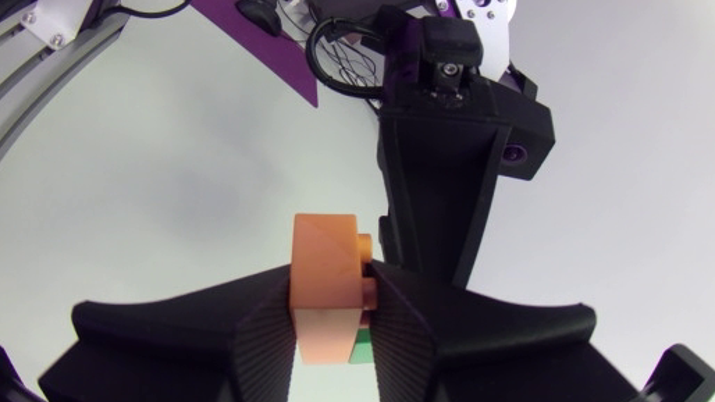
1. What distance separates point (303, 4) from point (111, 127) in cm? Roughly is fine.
89cm.
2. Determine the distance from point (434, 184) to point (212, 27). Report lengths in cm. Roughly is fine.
48cm.
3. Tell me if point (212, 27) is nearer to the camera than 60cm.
Yes.
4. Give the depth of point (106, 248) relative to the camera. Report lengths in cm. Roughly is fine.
16cm.
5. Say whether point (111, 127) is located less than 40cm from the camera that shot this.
Yes.
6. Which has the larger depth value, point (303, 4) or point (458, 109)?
Point (303, 4).
